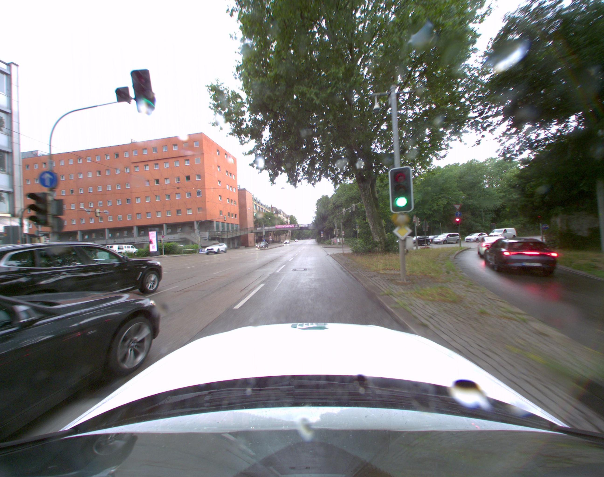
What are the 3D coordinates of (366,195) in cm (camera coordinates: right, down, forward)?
(523, -361, 1962)

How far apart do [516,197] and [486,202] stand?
151 ft

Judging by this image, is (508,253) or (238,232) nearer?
(508,253)

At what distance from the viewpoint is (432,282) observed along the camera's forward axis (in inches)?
271

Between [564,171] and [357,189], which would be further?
[357,189]

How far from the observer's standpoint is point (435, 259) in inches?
507

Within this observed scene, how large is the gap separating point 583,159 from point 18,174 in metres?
42.7

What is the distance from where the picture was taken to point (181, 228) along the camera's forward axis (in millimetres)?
57579

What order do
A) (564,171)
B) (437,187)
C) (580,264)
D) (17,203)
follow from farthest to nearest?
(437,187) > (17,203) > (564,171) > (580,264)

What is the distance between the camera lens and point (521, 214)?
18.9 m

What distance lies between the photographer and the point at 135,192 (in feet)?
184

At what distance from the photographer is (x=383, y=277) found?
786 centimetres

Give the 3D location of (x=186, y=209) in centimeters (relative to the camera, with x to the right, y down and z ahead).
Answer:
(-2867, -645, 5408)

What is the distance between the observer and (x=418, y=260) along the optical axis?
38.3ft

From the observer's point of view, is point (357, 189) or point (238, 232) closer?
point (357, 189)

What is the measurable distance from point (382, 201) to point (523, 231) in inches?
2334

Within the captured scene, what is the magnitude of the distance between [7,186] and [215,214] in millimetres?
37320

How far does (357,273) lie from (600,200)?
1511 cm

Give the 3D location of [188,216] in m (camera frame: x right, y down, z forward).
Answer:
(-28.09, -4.73, 53.81)

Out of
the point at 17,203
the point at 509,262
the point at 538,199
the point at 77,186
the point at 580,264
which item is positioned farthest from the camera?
the point at 77,186

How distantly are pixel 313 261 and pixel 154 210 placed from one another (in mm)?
55065

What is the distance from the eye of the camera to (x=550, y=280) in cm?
791

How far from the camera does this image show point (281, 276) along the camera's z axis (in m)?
9.63
